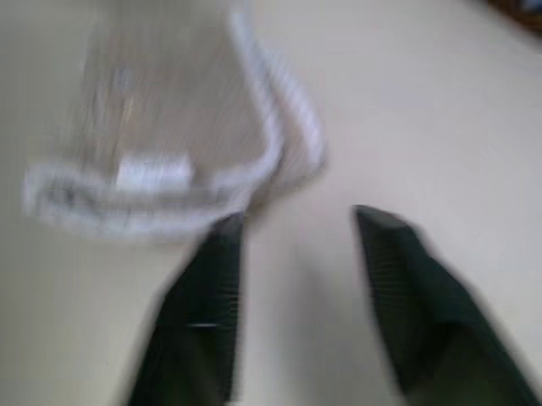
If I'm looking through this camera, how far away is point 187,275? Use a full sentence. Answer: Point 187,275 has a depth from the camera of 2.8 in.
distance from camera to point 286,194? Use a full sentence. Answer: The distance between the lens and point 286,194 is 8.1 in.
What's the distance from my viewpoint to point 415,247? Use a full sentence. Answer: Looking through the camera, point 415,247 is about 2.8 in away.
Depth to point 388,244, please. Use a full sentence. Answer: Point 388,244 appears at a camera distance of 3.0 in.
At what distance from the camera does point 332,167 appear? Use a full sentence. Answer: The estimated depth of point 332,167 from the camera is 9.0 in.
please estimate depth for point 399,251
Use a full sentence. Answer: The camera is separated from point 399,251 by 2.8 in.
